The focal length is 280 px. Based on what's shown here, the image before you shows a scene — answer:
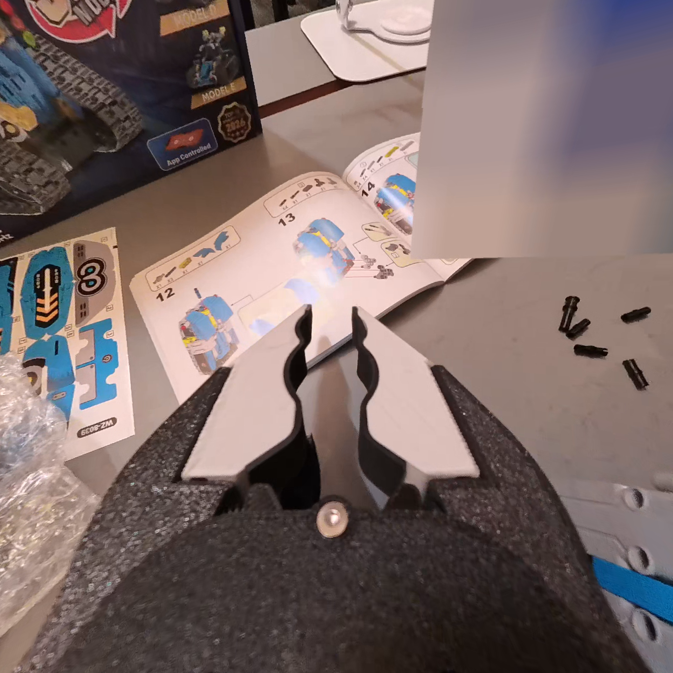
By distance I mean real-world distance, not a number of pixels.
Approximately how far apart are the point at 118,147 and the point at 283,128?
140 millimetres

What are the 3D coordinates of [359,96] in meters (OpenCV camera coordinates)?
(0.023, -0.245, 0.289)

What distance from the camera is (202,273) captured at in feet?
0.644

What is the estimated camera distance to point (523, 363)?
17.0 centimetres

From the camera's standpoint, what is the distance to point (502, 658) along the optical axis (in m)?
0.038

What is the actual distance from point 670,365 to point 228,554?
24.7 cm

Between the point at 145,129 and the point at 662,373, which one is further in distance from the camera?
the point at 145,129

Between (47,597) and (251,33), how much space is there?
539 mm

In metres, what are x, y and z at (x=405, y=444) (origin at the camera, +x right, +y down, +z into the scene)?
(0.017, 0.027, 0.069)

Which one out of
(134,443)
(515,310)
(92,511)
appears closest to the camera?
(92,511)

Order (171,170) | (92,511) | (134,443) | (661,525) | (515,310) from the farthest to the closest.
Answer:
(171,170)
(515,310)
(134,443)
(92,511)
(661,525)

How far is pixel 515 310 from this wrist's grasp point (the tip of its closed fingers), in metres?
0.122

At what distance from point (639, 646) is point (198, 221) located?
299 millimetres

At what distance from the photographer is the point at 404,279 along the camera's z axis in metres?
0.177

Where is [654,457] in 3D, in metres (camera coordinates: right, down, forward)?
(0.166, 0.063, 0.147)

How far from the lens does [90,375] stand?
17.4 centimetres

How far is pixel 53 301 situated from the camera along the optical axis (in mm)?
197

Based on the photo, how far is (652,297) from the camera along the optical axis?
0.609 ft

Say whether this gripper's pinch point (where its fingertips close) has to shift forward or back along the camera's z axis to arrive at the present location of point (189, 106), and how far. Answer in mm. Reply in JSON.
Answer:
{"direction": "forward", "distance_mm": 64}

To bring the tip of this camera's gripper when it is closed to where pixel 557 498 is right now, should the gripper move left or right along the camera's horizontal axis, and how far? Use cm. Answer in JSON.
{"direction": "right", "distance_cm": 4.6}

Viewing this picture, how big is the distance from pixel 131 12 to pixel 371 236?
0.189 m

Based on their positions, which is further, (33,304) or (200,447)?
(33,304)

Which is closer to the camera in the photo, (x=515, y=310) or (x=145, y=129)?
(x=515, y=310)

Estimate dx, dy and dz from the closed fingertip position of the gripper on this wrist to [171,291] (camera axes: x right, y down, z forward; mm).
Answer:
(-113, -17, 41)

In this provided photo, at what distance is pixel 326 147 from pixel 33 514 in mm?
306

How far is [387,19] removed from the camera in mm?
334

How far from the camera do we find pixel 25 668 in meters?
0.039
